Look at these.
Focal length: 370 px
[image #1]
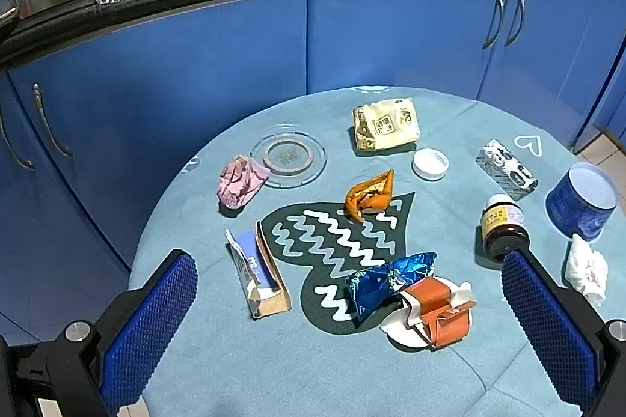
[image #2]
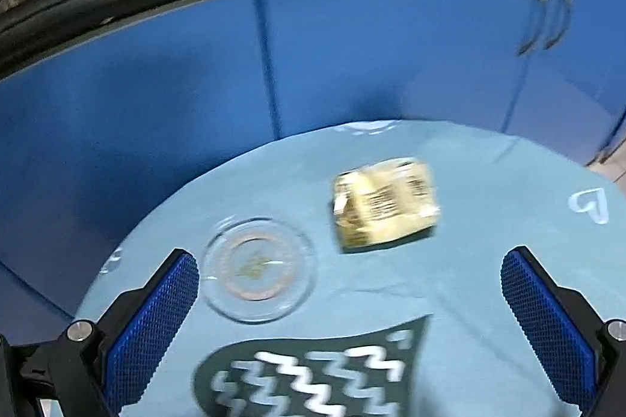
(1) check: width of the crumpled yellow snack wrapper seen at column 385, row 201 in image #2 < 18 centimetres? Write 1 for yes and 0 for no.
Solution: 1
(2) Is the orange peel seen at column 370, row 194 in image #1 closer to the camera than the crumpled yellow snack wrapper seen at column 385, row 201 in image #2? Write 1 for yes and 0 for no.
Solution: 0
